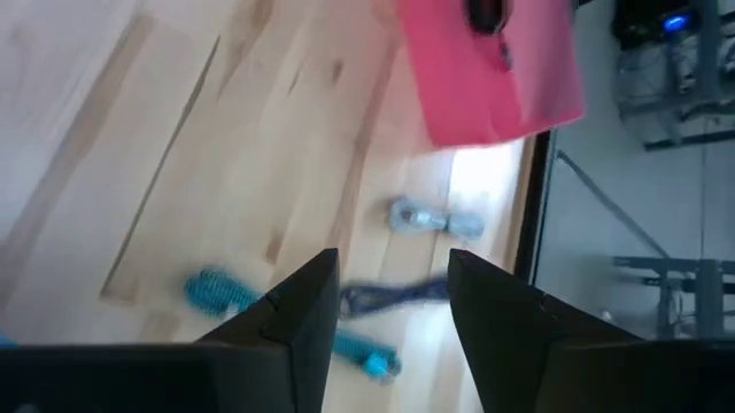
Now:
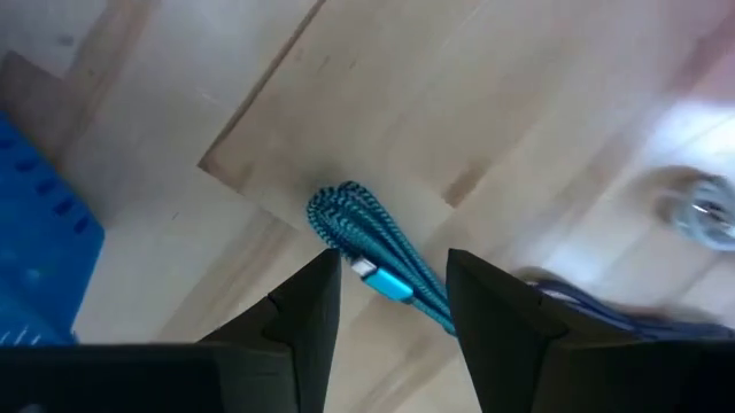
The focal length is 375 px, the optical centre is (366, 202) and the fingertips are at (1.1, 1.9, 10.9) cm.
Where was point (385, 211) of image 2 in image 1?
[236, 279]
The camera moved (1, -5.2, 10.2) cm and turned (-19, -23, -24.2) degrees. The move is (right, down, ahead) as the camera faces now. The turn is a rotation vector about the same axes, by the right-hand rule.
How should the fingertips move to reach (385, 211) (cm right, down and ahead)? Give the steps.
In image 1: (236, 279)
Lens distortion: small
With the camera's turn undone = (236, 279) rotated by (19, 23, 24.2) degrees = (395, 128)
Parallax in y = 128 - 211 = -83 px
Pixels from centre = 128 - 202 = -74 px
Depth = (focal length * move down - pixels from centre * move ahead) / parallax = (375 * (-5.2) - (-74) * 10.2) / (-83) = (-1950 - (-754.8)) / (-83) = -1195.2 / (-83) = 14.4 cm
Right of the camera = (x - centre x) * depth / focal length = (385 - 366) * 14.4 / 375 = 0.7 cm
Down from the camera = (y - centre y) * depth / focal length = (211 - 202) * 14.4 / 375 = 0.3 cm
Offset = (right, down, depth) - fingertips = (0.7, 0.3, 14.4) - (1.1, 1.9, 10.9) = (-0.4, -1.6, 3.5) cm
Between the fingers? no
